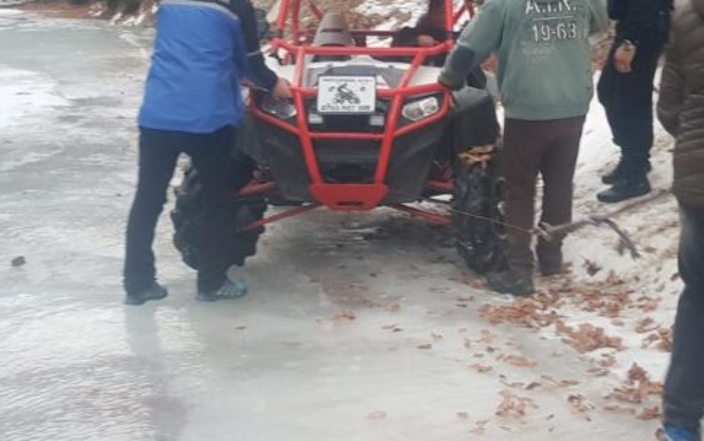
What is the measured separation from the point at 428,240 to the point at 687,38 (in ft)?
13.1

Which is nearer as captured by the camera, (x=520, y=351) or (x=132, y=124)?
(x=520, y=351)

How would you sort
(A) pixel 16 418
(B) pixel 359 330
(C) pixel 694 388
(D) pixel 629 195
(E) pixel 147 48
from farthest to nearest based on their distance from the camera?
1. (E) pixel 147 48
2. (D) pixel 629 195
3. (B) pixel 359 330
4. (A) pixel 16 418
5. (C) pixel 694 388

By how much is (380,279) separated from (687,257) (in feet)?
10.0

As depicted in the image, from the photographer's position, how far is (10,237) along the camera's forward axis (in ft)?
25.8

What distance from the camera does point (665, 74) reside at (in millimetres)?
4010

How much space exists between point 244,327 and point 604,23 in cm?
261

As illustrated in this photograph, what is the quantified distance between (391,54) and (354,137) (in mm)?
962

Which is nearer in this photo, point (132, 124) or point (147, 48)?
point (132, 124)

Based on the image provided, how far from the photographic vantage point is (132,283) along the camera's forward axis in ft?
21.2

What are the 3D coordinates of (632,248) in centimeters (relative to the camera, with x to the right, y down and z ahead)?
(132, 14, 539)

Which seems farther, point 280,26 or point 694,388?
point 280,26

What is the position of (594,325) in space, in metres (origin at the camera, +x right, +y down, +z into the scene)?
(1.24, 0.54, 5.90)

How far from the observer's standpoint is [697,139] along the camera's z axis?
3858 mm

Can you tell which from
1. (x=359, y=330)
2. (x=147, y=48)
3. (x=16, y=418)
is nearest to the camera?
(x=16, y=418)

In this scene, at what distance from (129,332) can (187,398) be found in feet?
3.20

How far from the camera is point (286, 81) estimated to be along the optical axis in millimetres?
6523

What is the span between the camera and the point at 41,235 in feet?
25.9

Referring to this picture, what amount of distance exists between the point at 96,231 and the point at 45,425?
10.6 feet

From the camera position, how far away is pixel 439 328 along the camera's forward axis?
19.7 ft

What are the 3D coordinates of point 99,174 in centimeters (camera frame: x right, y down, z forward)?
(-200, -38, 960)

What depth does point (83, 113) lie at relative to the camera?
12.2 metres

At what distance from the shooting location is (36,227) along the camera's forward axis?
8.08m
